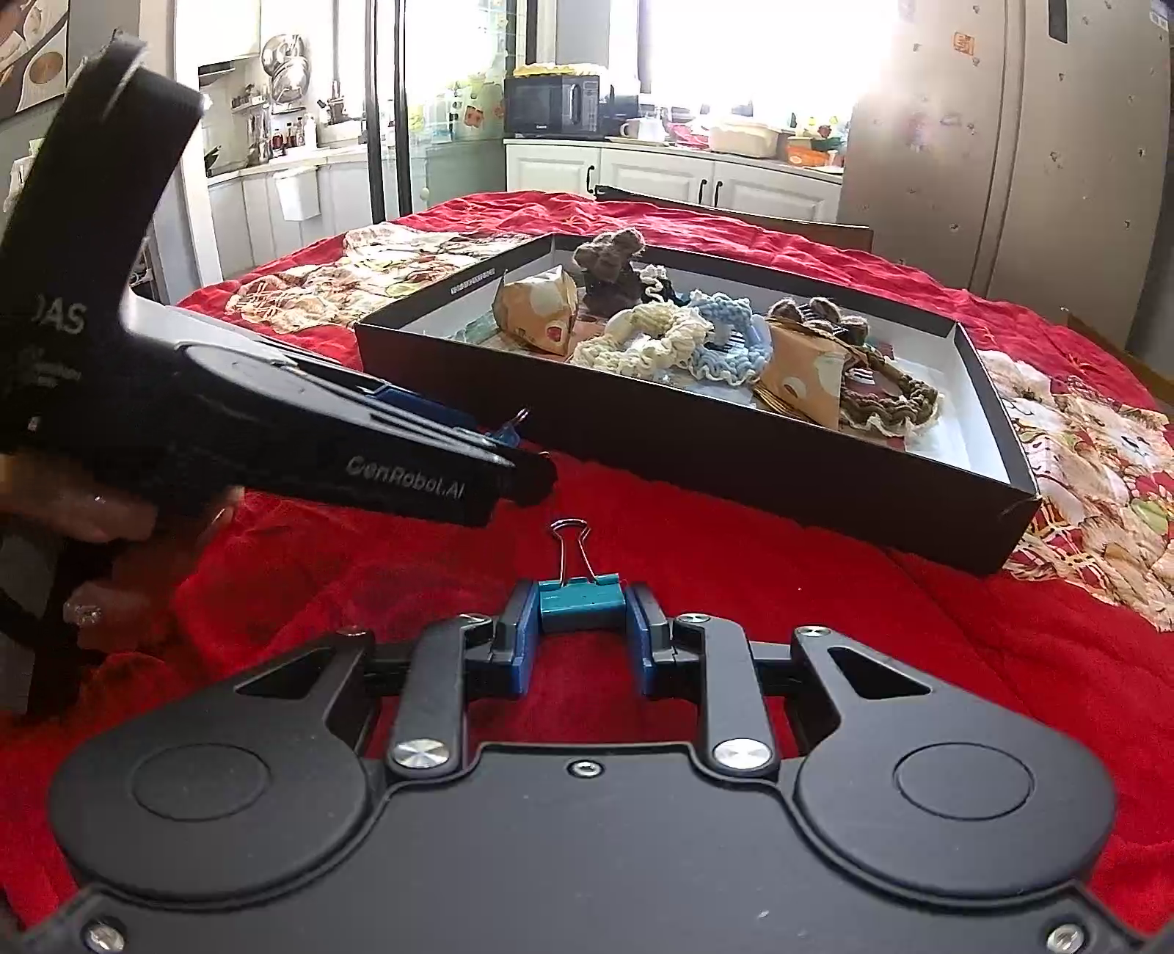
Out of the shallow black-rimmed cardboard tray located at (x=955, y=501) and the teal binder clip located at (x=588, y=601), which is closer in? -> The teal binder clip
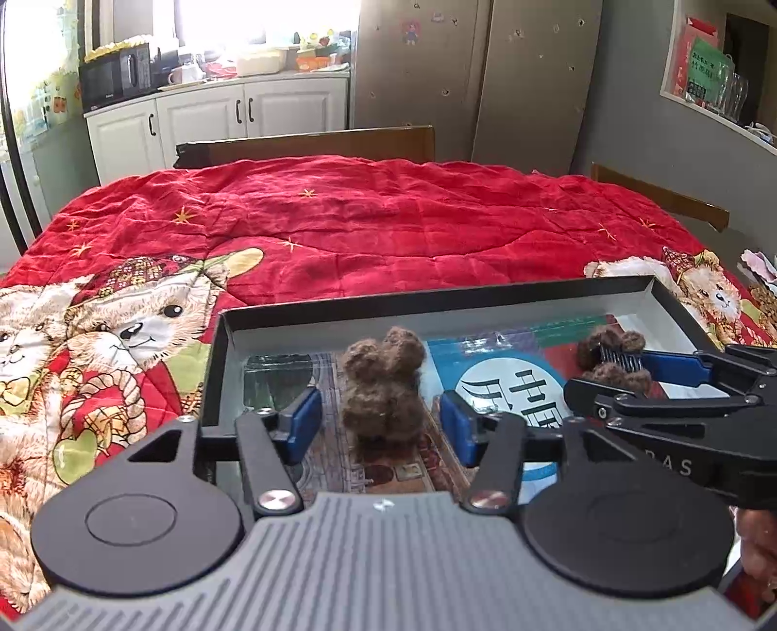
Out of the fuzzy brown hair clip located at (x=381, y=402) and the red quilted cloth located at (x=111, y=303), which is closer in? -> The fuzzy brown hair clip
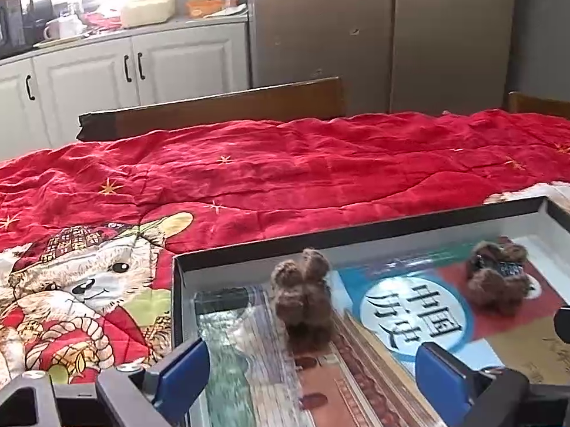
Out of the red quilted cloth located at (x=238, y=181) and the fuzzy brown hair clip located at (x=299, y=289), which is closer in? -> The fuzzy brown hair clip
